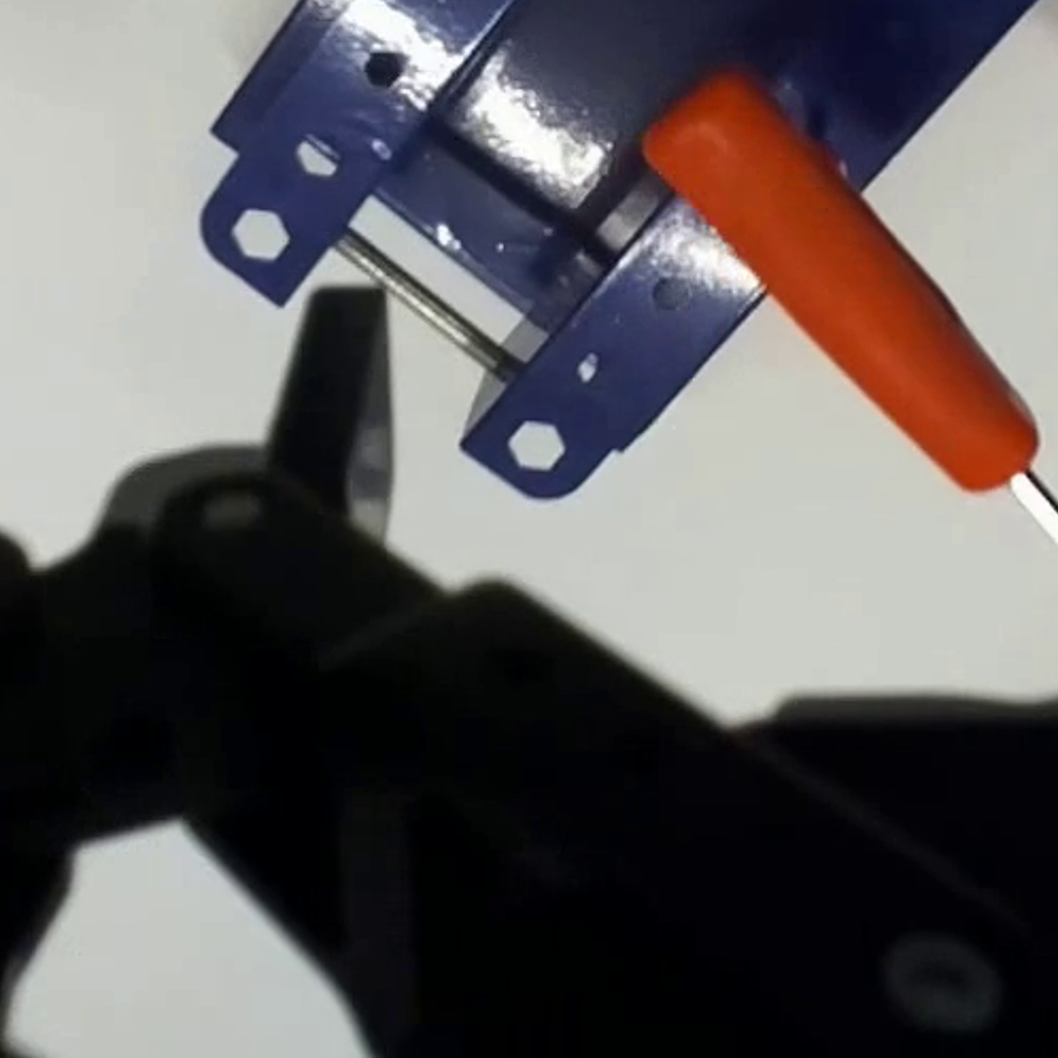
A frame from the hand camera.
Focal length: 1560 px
The distance between the camera and the orange handle at <740, 162> comes out to 26.1 cm.
Measured across, the orange handle at <740, 162> comes to 2.2 cm.
